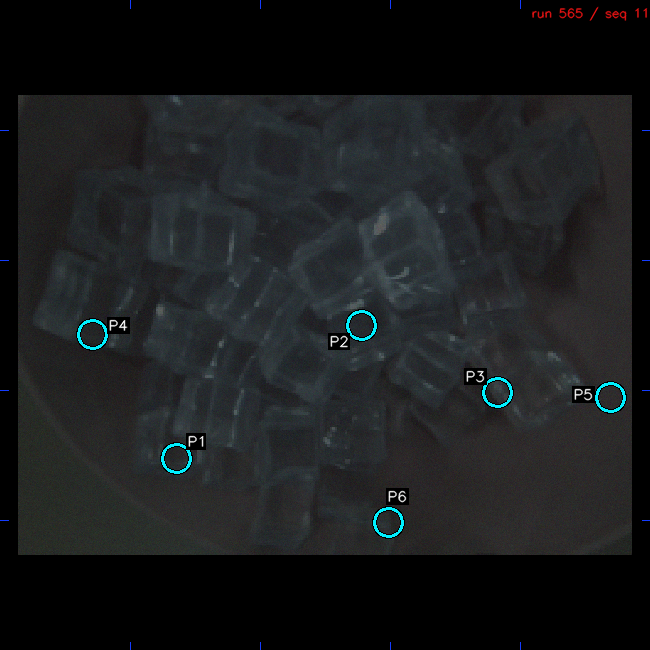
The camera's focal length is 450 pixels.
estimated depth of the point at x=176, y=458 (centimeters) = 16.4
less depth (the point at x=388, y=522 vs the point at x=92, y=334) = point at x=92, y=334
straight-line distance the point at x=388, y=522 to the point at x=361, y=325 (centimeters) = 8.5
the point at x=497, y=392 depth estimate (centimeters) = 16.9
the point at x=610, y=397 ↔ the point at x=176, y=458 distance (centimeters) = 15.4
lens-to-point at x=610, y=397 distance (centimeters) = 15.2
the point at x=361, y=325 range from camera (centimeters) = 15.3
